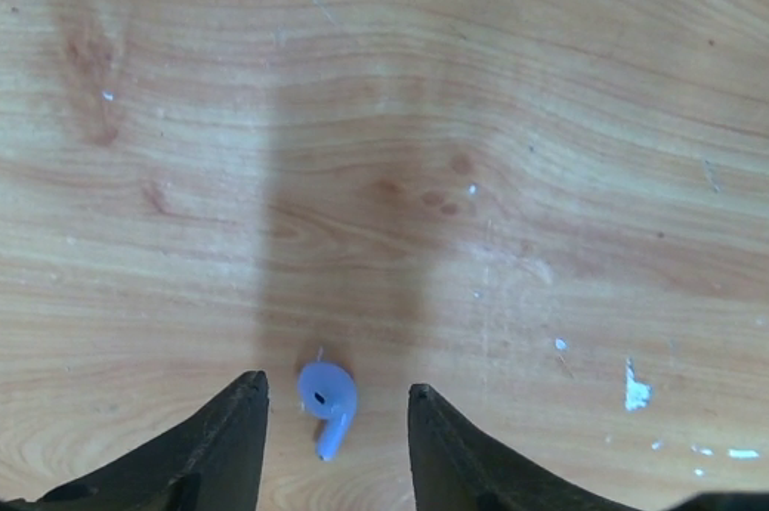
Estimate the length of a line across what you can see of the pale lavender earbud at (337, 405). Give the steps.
Real span: about 1.4 cm
Edge pixels: (313, 413), (356, 400)
Span in the image = sqrt((356 - 313)^2 + (413 - 400)^2) = 45 px
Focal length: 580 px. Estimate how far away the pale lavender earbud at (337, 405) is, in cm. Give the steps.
Distance from the camera = focal length * real span / span in the image = 580 * 1.4 / 45 = 18.0 cm
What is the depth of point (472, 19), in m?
0.129
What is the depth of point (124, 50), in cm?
13.5
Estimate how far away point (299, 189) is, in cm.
14.7
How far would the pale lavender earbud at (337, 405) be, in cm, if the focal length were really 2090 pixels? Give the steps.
Distance from the camera = focal length * real span / span in the image = 2090 * 1.4 / 45 = 65.0 cm
